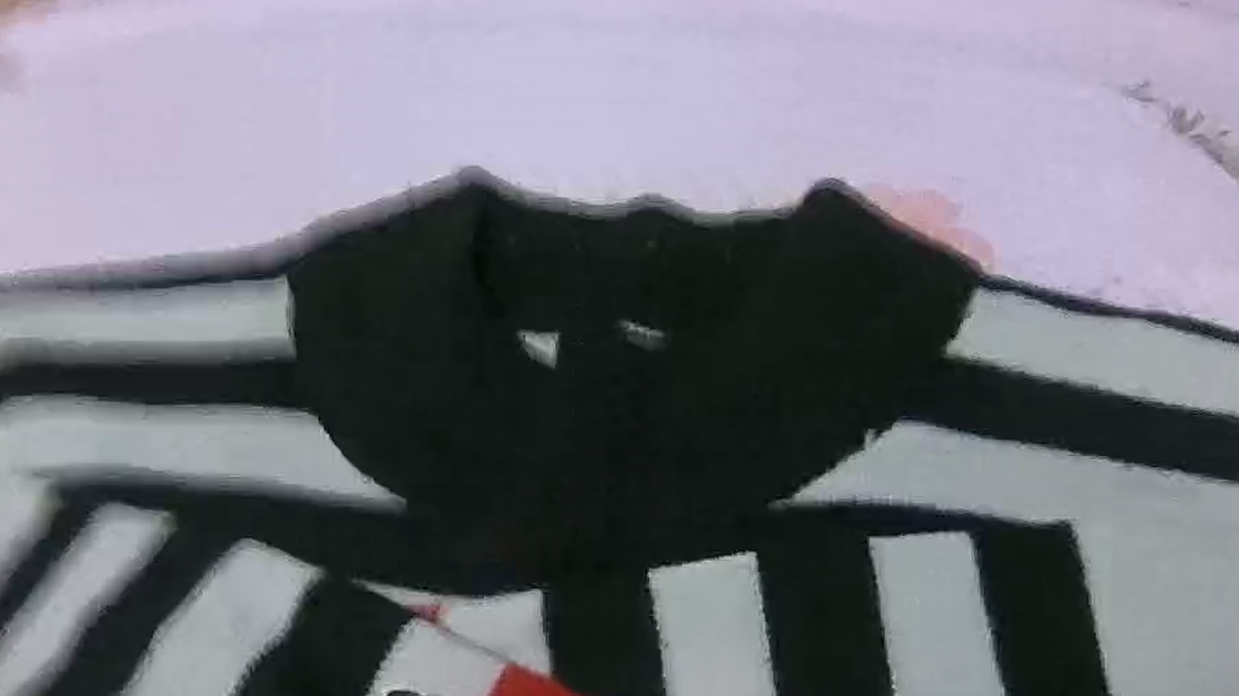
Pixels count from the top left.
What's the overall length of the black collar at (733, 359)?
~14.5 centimetres
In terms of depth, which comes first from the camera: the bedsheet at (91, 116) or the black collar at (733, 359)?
The black collar
